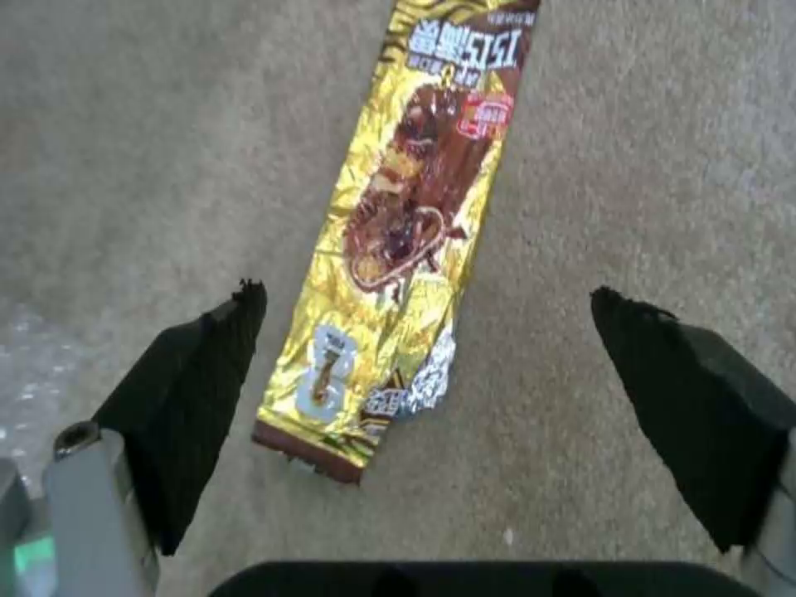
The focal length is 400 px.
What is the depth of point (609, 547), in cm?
16.7
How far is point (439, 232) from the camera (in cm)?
18.6
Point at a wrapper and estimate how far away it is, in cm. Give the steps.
Position in the image: (398, 240)
Edge pixels: (330, 204), (472, 252)
Size in pixels = √((472 - 330)² + (252 - 204)²) = 150 px
Real size ≈ 6.9 cm
Distance from the camera = focal length × real size / size in pixels = 400 × 6.9 / 150 = 18.4 cm
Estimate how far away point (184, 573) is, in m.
0.18
